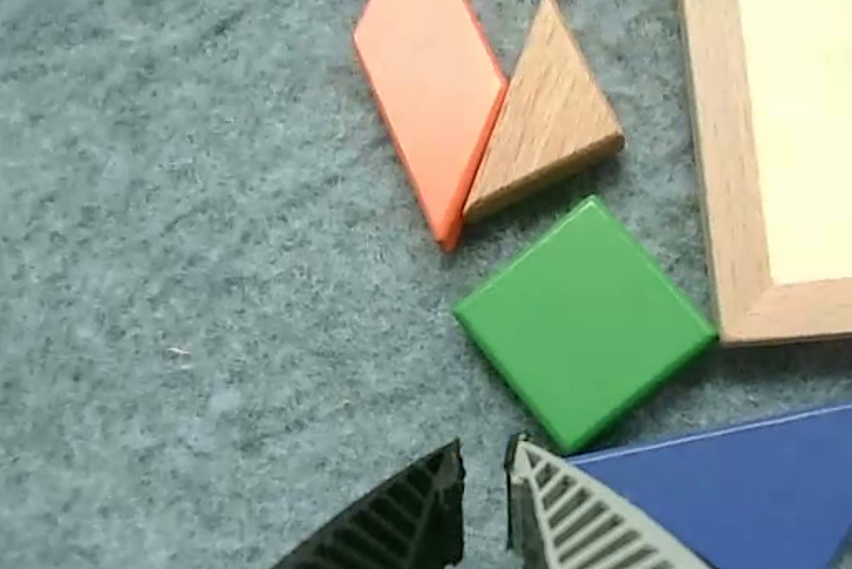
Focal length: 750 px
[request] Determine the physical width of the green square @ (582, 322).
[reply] Around 3.5 centimeters across.
